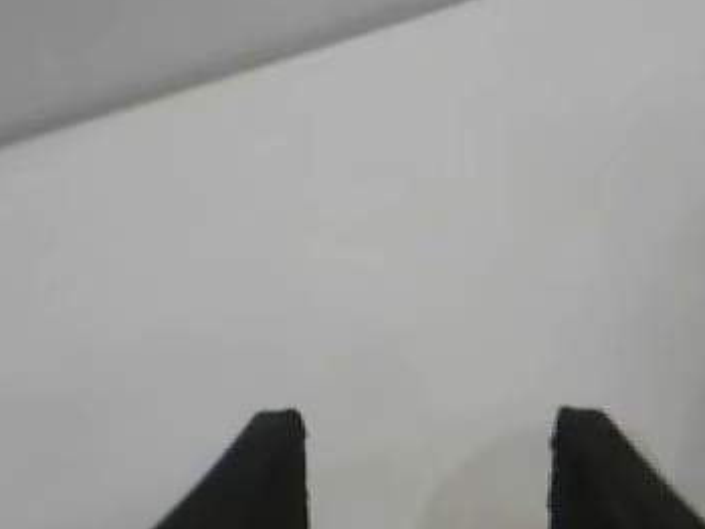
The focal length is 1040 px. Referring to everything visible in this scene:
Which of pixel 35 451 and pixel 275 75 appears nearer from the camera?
pixel 35 451

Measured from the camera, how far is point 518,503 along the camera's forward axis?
304 mm

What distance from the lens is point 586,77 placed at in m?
0.408

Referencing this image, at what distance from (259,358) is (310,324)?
0.021 m

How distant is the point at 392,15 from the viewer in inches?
18.24

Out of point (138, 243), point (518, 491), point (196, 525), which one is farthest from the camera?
point (138, 243)

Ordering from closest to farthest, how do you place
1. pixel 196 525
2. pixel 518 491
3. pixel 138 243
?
pixel 196 525
pixel 518 491
pixel 138 243

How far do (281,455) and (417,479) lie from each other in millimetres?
213

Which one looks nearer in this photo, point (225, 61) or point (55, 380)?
point (55, 380)

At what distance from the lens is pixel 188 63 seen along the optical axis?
45.0cm

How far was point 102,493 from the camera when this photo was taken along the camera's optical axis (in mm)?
329

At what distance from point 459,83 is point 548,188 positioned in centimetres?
6.8

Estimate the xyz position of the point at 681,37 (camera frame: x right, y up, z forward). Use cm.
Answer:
(13.3, 9.2, 41.3)

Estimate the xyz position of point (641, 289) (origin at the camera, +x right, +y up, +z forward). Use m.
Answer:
(0.096, -0.008, 0.342)

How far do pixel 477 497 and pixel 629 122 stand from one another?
16.2 cm

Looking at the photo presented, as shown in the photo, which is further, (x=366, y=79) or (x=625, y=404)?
(x=366, y=79)

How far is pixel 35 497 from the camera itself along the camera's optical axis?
33.2cm

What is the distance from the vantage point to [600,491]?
9.8 cm

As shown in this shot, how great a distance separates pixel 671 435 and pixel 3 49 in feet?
0.949

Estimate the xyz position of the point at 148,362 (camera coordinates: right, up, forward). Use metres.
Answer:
(-0.068, -0.033, 0.357)

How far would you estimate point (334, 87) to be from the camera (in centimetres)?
42.8

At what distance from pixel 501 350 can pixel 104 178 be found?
176 mm

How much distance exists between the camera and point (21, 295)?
0.385 meters
